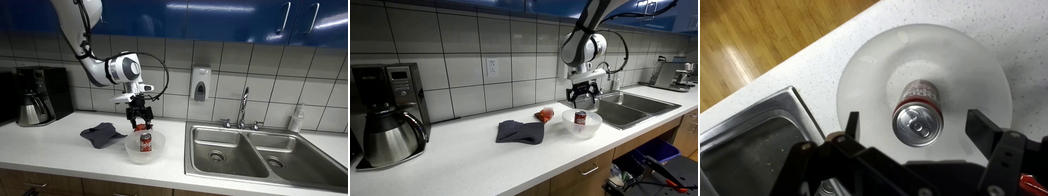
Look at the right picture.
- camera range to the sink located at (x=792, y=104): 37.0 cm
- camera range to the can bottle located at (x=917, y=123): 19.6 cm
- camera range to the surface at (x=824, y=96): 35.5 cm
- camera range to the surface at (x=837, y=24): 119.5 cm
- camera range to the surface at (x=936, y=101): 21.1 cm
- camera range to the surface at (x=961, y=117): 30.6 cm
